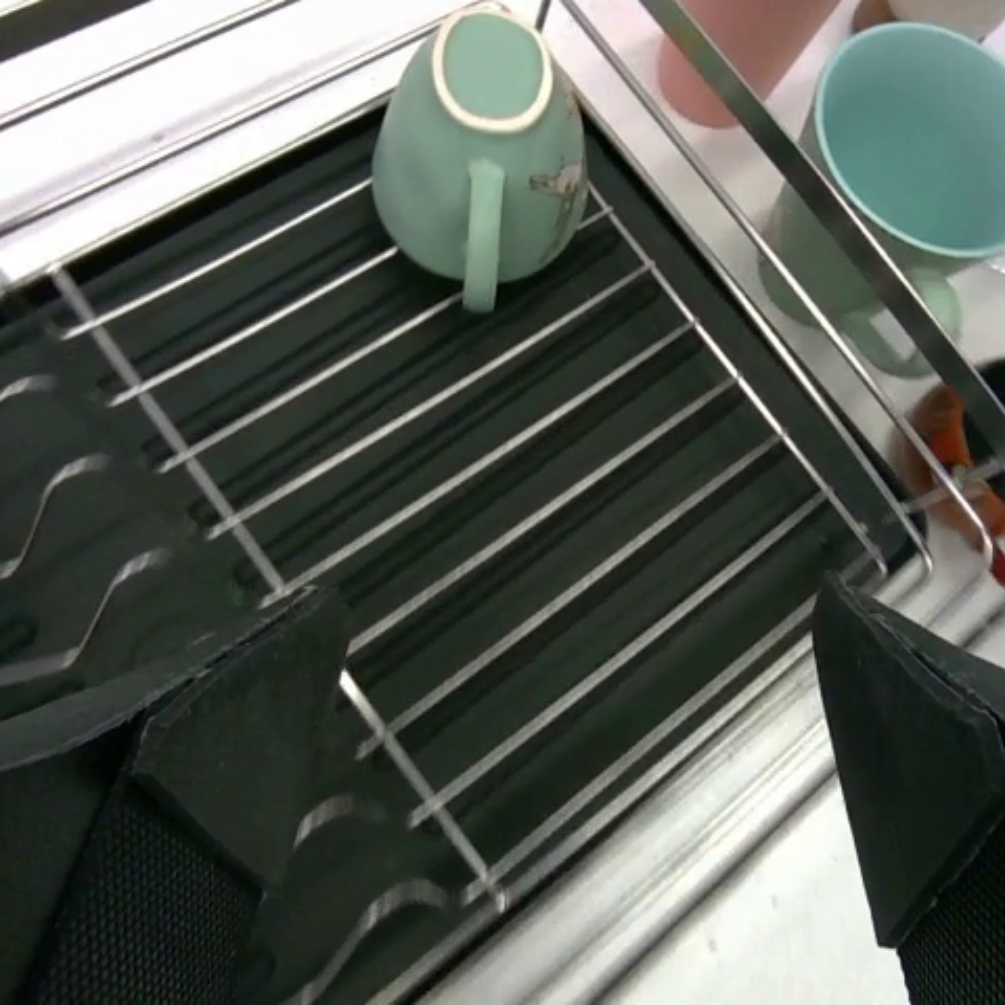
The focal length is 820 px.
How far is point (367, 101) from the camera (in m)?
0.354
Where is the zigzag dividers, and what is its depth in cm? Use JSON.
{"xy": [49, 501], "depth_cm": 30.3}
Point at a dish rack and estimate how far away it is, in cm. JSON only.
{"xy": [817, 202], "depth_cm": 26.8}
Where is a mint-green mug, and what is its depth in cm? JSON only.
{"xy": [482, 147], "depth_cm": 27.3}
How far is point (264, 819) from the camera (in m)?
0.111
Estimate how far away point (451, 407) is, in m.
0.334
